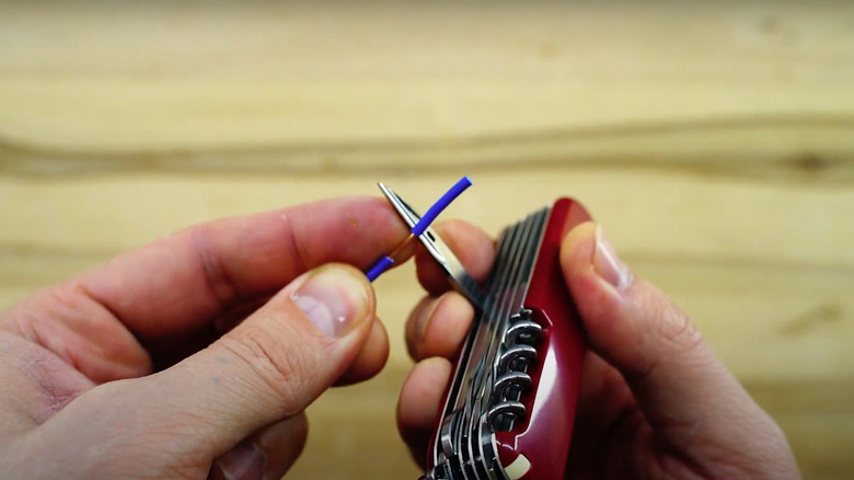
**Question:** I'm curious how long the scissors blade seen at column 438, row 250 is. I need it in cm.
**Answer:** 3.6 centimeters

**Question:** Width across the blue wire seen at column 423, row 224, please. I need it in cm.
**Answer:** 0.3 centimeters

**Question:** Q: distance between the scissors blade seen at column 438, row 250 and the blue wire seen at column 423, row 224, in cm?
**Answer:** 0.8 centimeters

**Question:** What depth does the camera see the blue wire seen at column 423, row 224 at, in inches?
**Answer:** 9.4 inches

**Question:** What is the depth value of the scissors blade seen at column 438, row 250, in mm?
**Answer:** 242 millimeters

